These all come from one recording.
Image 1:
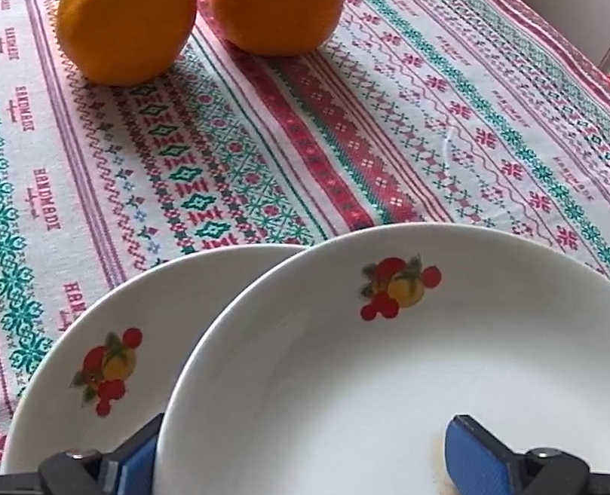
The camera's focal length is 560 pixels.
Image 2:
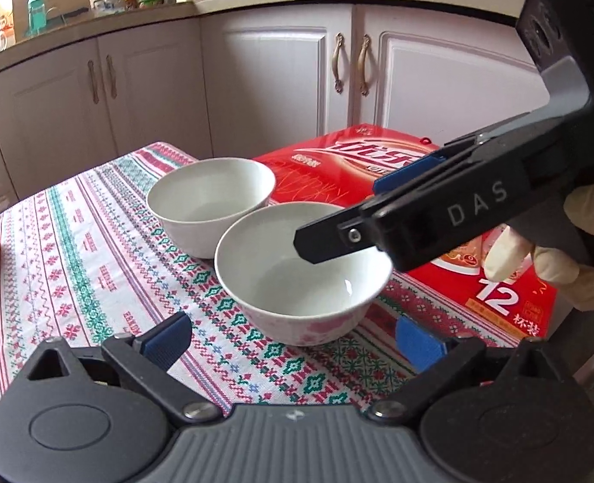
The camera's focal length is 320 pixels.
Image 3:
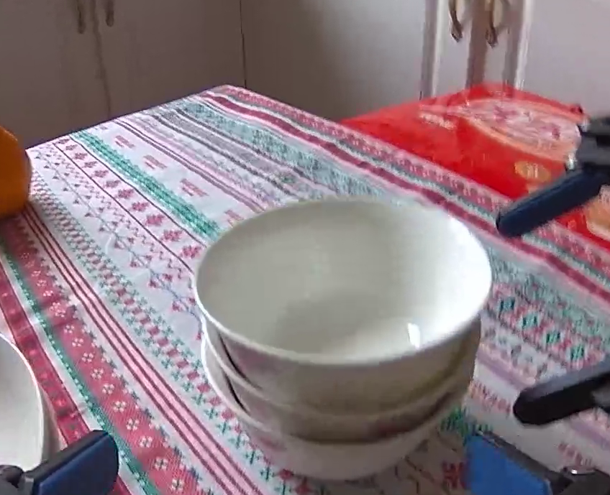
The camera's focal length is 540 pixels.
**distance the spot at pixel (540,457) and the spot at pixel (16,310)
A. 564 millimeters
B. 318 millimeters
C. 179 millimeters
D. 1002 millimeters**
B. 318 millimeters

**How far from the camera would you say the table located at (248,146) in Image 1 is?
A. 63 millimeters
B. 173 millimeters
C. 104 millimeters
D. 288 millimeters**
D. 288 millimeters

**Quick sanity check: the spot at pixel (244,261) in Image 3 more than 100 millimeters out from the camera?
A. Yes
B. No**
A. Yes

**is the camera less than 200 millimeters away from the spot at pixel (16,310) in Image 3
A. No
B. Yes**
A. No

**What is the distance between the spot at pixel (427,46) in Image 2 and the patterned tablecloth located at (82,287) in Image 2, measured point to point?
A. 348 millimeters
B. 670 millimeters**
B. 670 millimeters

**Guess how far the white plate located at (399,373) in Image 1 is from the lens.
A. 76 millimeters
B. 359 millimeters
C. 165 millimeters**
C. 165 millimeters

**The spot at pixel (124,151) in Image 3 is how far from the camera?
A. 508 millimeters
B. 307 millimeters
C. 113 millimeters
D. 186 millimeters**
A. 508 millimeters

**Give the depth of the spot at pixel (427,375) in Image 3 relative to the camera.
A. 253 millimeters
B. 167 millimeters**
B. 167 millimeters

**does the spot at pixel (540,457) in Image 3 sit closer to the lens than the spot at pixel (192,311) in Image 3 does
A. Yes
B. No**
A. Yes

